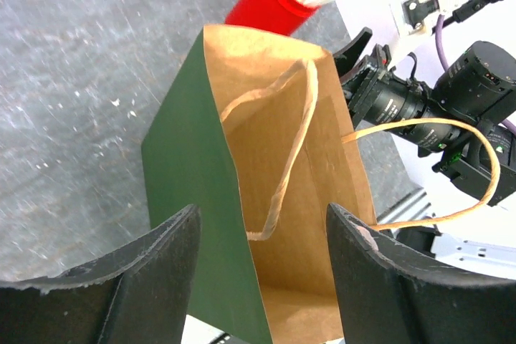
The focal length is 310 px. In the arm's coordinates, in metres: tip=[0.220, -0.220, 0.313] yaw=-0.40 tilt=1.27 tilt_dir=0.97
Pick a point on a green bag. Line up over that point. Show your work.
Green bag: at (216, 158)
Spot straight below the gripper: (135, 252)
Error right in the picture ≈ -0.003 m
Error up in the picture ≈ 0.045 m
Picture right, in the arm's axes = (cos(yaw), sin(yaw)) = (cos(-0.40), sin(-0.40)) = (0.921, -0.389)
Picture up, in the arm's axes = (-sin(yaw), cos(yaw)) = (0.389, 0.921)
Move = error right × picture right + error up × picture up = -0.003 × (0.921, -0.389) + 0.045 × (0.389, 0.921) = (0.015, 0.043) m
New position = tip + move = (0.220, -0.220) + (0.015, 0.043) = (0.235, -0.177) m
Length of the move = √(0.015² + 0.043²) = 0.046 m
Lined up to begin with (within 0.02 m)? 0.046 ≥ 0.02, so no
